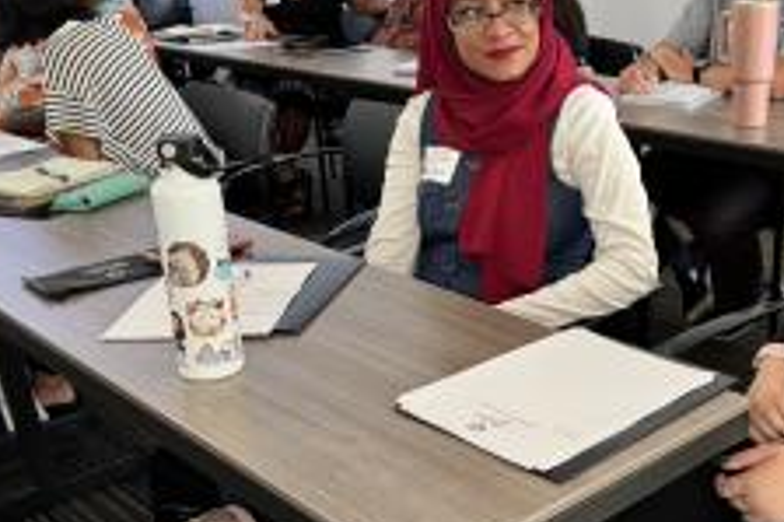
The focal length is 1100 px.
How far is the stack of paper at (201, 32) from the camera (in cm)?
450.8
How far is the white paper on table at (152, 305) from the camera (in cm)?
144.9
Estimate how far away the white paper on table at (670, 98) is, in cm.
270.1
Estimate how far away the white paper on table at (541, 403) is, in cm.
115.5
